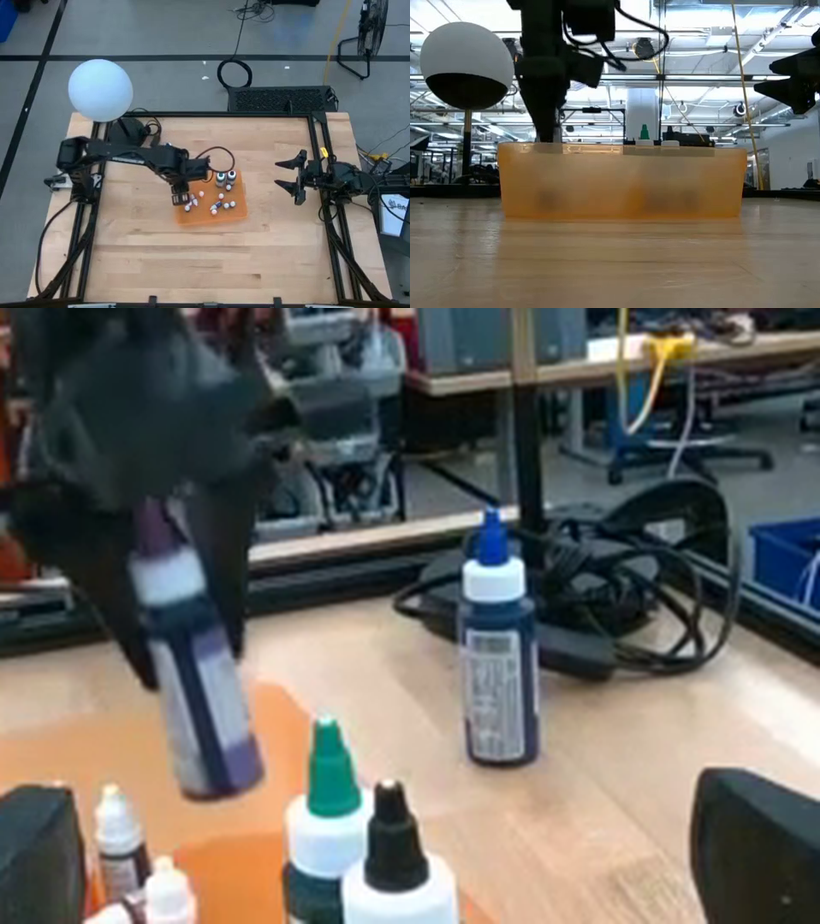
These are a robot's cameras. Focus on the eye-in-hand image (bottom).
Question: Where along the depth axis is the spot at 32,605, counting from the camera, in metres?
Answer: 0.737 metres, roughly.

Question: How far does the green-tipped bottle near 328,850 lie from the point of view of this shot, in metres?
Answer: Its depth is about 0.273 metres.

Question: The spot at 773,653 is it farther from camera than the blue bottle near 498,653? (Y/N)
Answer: Y.

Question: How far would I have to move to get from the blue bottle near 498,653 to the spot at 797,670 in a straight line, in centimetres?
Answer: Close to 19.7 centimetres.

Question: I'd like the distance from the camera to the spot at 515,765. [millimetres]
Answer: About 525 millimetres from the camera.

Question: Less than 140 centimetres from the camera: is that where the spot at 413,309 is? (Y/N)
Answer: N.

